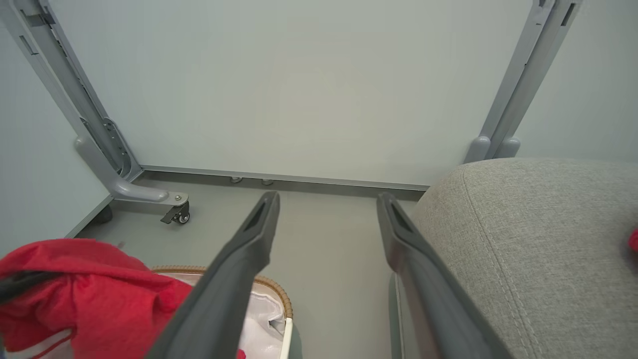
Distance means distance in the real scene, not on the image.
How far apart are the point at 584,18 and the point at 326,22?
0.44 meters

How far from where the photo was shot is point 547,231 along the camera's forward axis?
210 millimetres

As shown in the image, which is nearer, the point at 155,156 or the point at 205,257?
the point at 205,257

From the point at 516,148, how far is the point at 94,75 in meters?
1.01

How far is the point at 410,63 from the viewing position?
18.59 inches

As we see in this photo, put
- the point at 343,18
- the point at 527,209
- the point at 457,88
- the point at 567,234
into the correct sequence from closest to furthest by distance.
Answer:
the point at 567,234
the point at 527,209
the point at 343,18
the point at 457,88

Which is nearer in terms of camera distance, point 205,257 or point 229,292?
point 229,292

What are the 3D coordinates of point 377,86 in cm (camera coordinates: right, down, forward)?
(12.1, -19.3, 50.9)

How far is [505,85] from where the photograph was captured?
0.48m

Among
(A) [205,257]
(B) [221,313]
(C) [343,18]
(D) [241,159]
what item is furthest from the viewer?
(D) [241,159]

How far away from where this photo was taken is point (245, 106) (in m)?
0.58

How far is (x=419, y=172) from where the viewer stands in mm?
631

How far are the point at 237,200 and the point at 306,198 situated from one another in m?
0.21

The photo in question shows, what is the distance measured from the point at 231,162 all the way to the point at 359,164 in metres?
0.36

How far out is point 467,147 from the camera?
0.57 metres

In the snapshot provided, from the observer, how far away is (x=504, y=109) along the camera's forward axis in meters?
0.51

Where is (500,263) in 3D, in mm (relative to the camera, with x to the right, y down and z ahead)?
(158, 74, 209)

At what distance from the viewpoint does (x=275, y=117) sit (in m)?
0.59

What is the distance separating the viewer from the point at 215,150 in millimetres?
671

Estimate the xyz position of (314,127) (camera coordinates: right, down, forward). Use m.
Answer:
(-0.011, -0.123, 0.588)

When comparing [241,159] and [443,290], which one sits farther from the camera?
[241,159]

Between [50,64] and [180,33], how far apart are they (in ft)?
1.04

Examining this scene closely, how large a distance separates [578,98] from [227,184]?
900 millimetres
